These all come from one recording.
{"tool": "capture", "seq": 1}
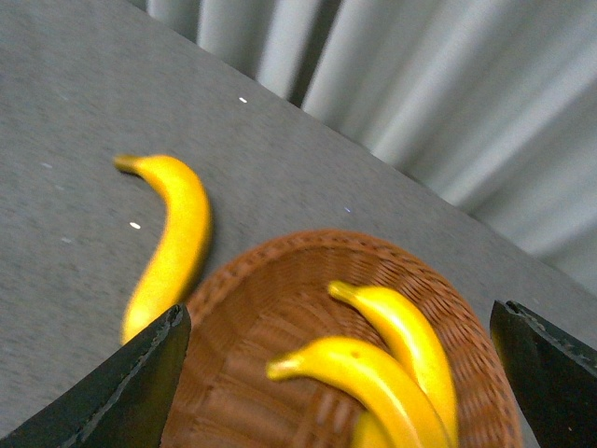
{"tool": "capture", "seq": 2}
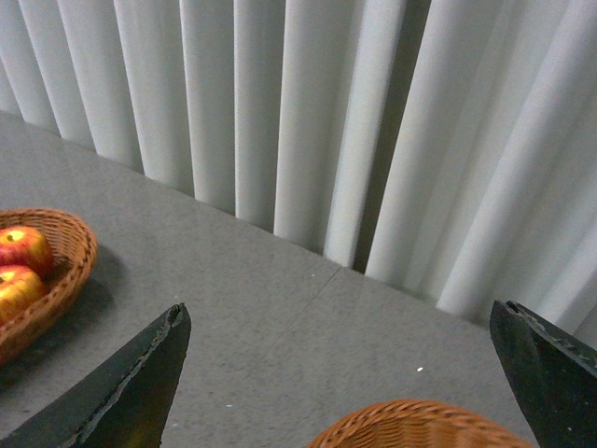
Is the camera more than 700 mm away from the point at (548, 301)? Nope
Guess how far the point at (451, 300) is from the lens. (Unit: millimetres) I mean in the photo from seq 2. 524 mm
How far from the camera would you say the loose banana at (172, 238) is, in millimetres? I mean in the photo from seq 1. 301 mm
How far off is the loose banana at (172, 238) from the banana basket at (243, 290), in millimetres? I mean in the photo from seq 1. 74 mm
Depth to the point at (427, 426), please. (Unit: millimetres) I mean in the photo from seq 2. 331 mm
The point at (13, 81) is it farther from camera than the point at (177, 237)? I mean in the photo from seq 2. Yep
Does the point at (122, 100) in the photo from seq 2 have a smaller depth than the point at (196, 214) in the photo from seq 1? Nope
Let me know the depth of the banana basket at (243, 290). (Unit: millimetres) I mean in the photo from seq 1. 281 mm
